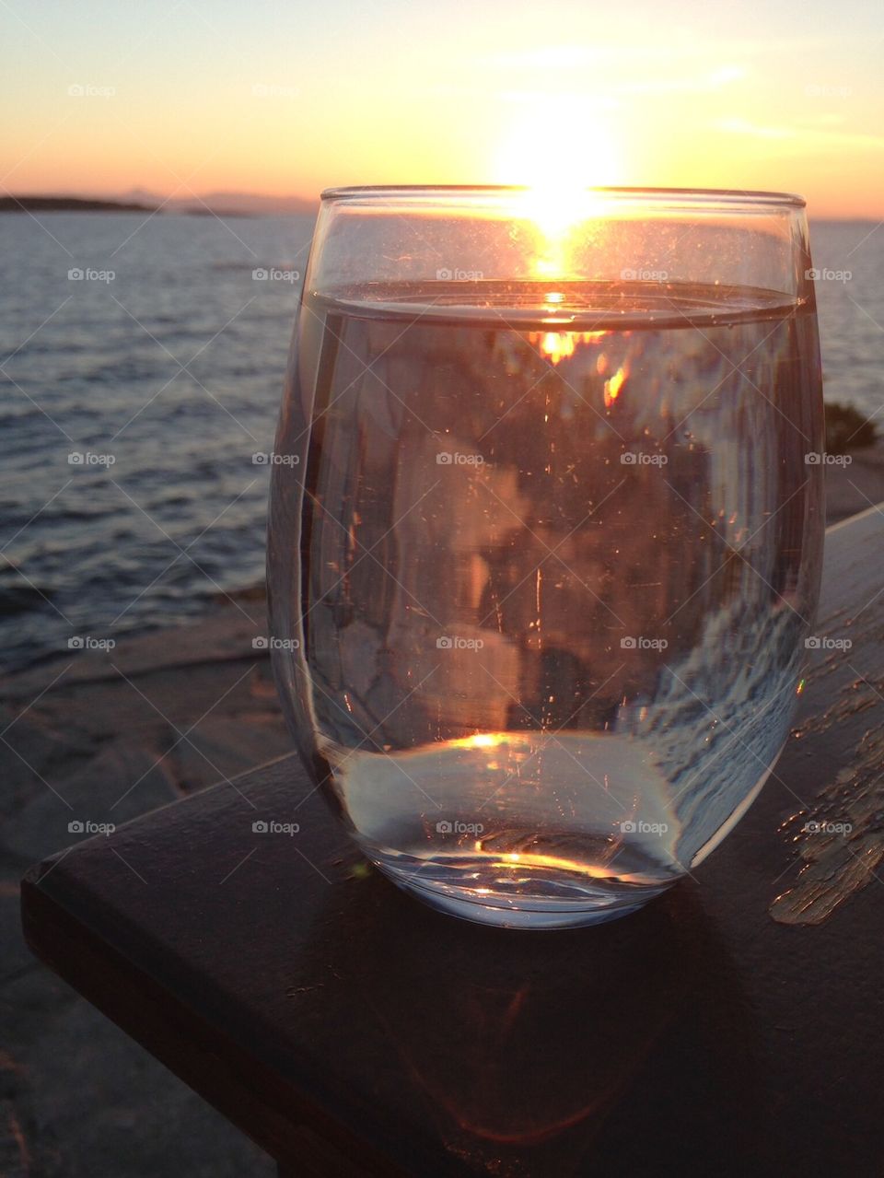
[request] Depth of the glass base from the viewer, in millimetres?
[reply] 270 mm
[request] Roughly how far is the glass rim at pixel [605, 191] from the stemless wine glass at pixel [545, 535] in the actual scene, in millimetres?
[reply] 50 mm
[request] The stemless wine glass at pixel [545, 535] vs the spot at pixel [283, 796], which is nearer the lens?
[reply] the stemless wine glass at pixel [545, 535]
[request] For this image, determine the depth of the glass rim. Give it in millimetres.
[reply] 248 mm
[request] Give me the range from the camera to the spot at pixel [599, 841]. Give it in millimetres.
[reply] 263 mm
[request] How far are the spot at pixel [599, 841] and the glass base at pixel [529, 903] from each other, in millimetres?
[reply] 16 mm
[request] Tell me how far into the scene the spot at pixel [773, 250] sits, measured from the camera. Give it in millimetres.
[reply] 263 mm
